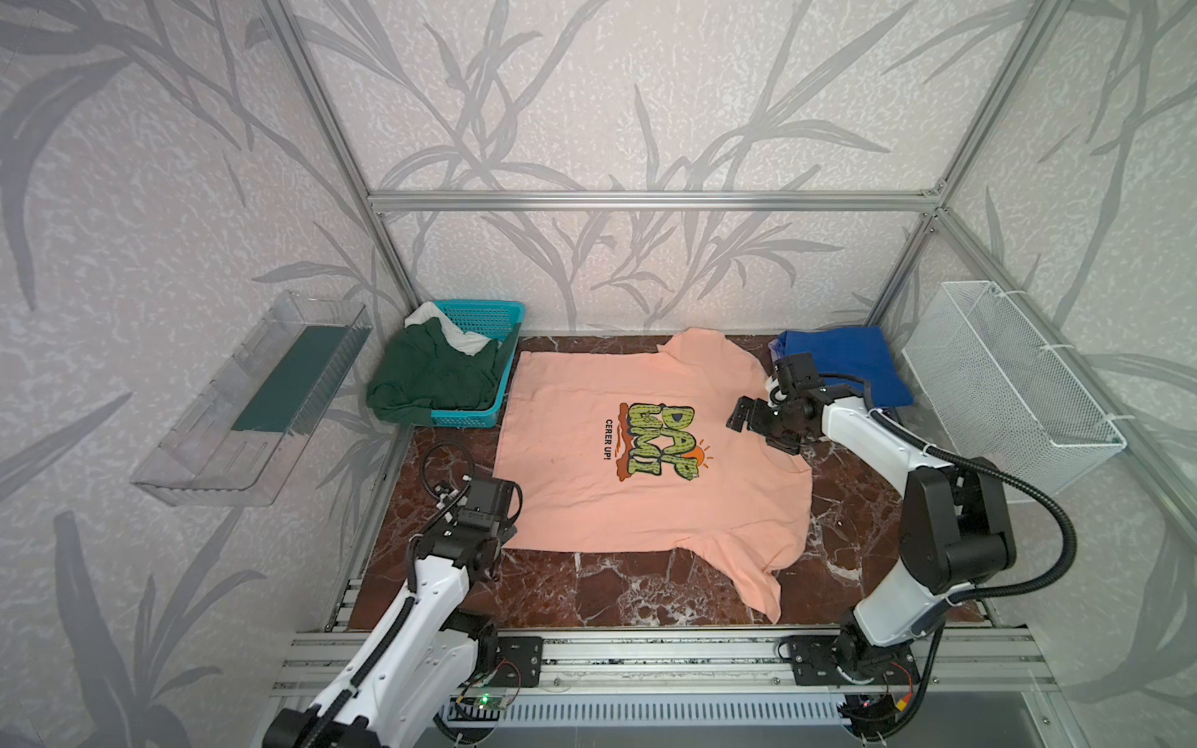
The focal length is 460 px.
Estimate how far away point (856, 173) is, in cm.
95.5
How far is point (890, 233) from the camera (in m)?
1.06
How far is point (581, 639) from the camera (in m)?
0.78
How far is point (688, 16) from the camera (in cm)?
74.9
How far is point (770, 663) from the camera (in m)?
0.76
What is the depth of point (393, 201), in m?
0.96
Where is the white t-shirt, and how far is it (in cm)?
(470, 343), 121.0 cm
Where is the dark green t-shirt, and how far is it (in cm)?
(415, 373), 105.8 cm
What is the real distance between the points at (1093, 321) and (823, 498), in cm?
51.4
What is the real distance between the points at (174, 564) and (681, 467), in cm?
80.1
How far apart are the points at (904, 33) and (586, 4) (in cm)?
53.2
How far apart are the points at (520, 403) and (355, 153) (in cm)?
60.5
